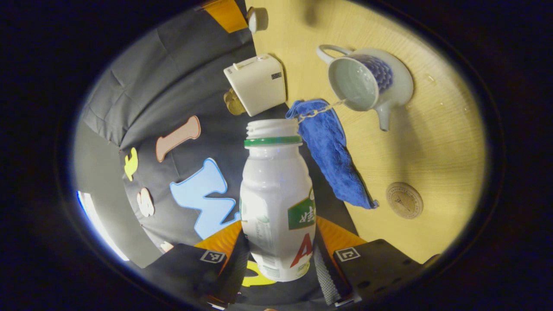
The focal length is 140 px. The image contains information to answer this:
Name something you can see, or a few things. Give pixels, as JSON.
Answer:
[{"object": "thin stream", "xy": [316, 112]}, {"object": "wooden table", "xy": [432, 142]}, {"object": "water bottle", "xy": [276, 203]}]

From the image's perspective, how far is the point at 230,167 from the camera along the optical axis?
0.431 m

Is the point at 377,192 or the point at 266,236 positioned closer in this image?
the point at 266,236

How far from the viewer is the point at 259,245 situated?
0.085 meters

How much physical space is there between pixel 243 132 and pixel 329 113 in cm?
29.5

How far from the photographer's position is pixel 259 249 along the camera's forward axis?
8.5 centimetres

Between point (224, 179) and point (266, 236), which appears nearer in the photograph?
point (266, 236)

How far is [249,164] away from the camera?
0.089 meters

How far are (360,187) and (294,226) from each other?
9.97 inches

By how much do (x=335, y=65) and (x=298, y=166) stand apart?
115 mm

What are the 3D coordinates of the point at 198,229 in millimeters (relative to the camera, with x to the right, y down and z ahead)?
(-315, 332, 418)

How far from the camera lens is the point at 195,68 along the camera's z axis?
0.374 metres

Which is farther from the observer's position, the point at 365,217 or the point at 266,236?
the point at 365,217

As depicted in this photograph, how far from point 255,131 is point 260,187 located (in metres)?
0.040

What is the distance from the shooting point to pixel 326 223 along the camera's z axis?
107 millimetres

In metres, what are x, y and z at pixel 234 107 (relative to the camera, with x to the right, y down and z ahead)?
(-0.127, -0.175, 0.384)

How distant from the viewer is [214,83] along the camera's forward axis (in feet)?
1.573

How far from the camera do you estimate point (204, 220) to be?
417 mm
